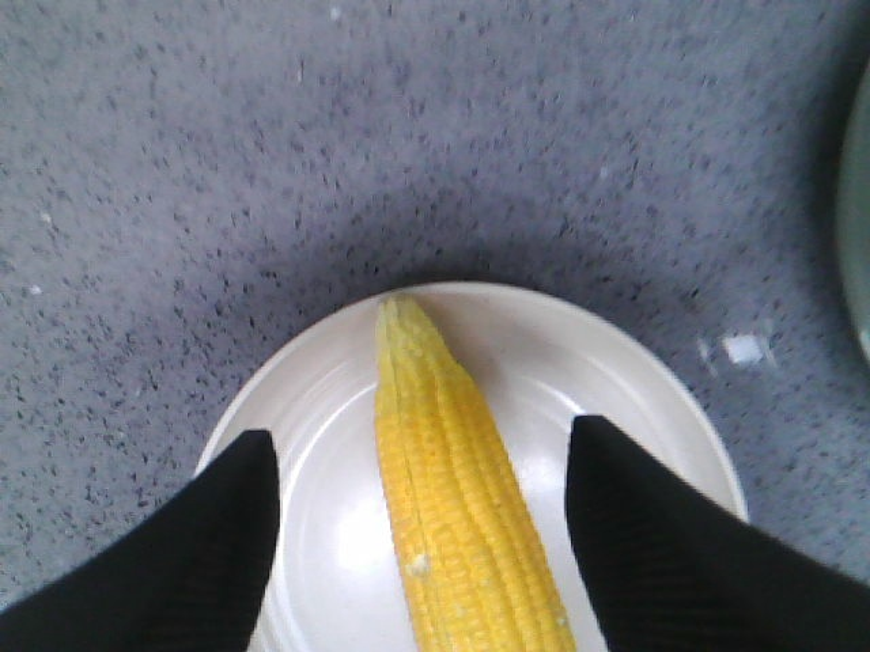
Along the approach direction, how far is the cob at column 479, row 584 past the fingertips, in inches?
approximately 1.6 inches
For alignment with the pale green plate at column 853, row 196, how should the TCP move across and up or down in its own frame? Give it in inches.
5.6 inches to the right, then 0.9 inches up
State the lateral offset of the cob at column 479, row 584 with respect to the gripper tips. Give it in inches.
0.7 inches to the right
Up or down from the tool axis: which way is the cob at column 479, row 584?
down
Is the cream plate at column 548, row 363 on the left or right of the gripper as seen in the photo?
right
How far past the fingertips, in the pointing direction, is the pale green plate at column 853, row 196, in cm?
approximately 11.3 centimeters
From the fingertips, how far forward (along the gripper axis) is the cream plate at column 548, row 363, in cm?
approximately 11.7 centimeters
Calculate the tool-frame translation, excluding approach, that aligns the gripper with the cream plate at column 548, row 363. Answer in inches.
1.9 inches to the right, then 1.6 inches down
